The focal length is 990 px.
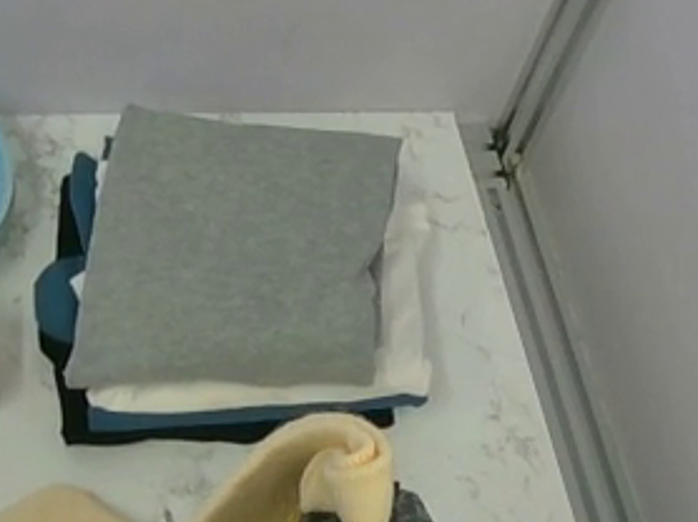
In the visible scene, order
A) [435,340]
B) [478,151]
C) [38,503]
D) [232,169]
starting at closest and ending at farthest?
[38,503] → [232,169] → [435,340] → [478,151]

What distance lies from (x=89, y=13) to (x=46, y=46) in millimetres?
45

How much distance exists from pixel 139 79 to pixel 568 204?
1.175 feet

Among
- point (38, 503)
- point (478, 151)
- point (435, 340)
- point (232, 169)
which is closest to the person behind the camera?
point (38, 503)

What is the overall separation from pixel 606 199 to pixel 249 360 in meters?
0.332

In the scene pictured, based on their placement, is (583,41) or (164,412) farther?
(583,41)

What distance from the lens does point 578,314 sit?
2.635 ft

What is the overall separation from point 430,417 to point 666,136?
0.254m

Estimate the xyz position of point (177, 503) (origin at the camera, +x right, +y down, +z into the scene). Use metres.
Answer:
(-0.111, 0.157, 0.626)

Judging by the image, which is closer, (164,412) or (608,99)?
(164,412)

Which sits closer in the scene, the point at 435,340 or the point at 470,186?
the point at 435,340

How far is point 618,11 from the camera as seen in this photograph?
0.734 metres

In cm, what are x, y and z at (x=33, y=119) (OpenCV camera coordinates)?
(-24.4, -10.8, 78.5)

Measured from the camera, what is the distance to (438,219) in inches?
31.50

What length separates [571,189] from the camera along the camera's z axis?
32.15 inches

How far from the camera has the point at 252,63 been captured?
786 mm

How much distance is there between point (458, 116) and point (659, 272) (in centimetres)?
25.8

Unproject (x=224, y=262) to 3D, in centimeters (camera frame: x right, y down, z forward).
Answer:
(-7.6, 0.2, 61.5)

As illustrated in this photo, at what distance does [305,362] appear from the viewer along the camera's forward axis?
582mm

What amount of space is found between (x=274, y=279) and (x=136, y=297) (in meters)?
0.085

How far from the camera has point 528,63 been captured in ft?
2.737

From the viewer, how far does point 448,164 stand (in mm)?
837

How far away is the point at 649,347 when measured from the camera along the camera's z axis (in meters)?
0.710
